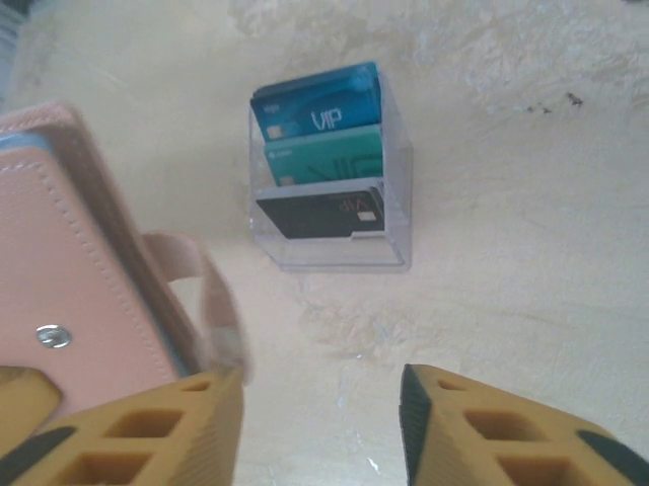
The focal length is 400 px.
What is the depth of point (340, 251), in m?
0.305
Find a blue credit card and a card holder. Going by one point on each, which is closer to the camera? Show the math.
Blue credit card: pixel (339, 98), depth ≈ 25.7 cm
Card holder: pixel (93, 316), depth ≈ 10.8 cm
Compare the depths: 10.8 < 25.7
Closer: card holder
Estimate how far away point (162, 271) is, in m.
0.129
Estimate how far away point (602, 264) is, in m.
0.228
